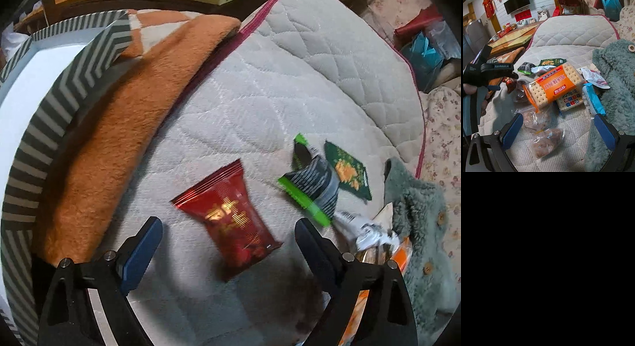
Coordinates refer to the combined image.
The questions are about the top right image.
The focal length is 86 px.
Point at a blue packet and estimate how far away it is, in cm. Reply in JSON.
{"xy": [592, 102], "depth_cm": 15.4}
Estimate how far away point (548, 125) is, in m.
0.180
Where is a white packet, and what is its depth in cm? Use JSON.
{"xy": [594, 79], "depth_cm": 17.9}
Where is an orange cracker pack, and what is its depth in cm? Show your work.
Location: (555, 87)
Endpoints: (528, 100), (577, 71)
Apparent span = √((577 − 528)² + (100 − 71)²) = 57 px
Physical span ≈ 11.6 cm
Distance = focal length × physical span ÷ apparent span = 86 × 11.6 ÷ 57 = 17.5 cm
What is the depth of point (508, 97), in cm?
24.0
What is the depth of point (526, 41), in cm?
53.9
